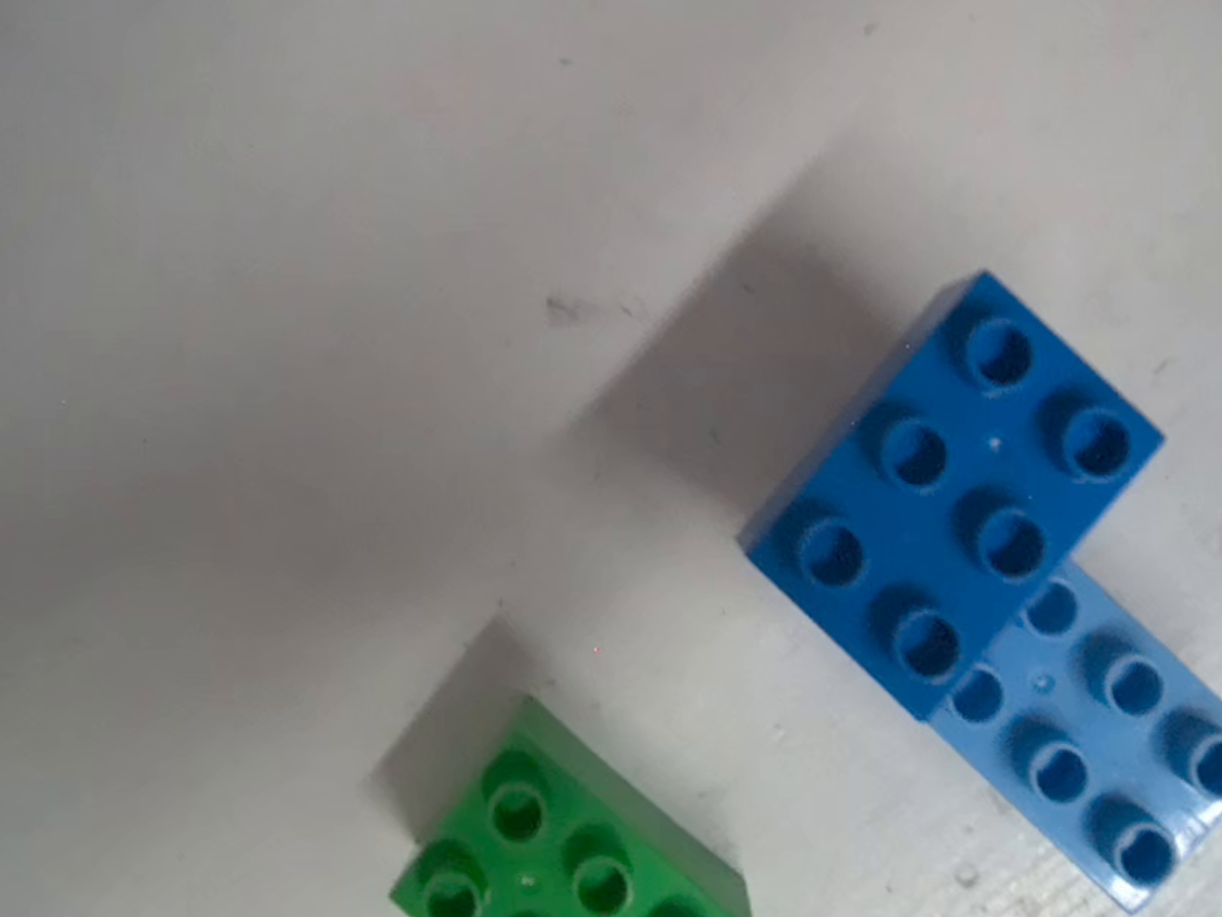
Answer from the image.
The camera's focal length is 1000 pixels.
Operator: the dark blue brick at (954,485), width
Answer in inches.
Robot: 1.3 in
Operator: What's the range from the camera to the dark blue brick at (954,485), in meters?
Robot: About 0.132 m.
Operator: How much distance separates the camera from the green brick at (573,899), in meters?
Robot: I'd say 0.149 m.
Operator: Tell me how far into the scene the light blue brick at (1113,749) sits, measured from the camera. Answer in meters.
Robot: The depth is 0.149 m.
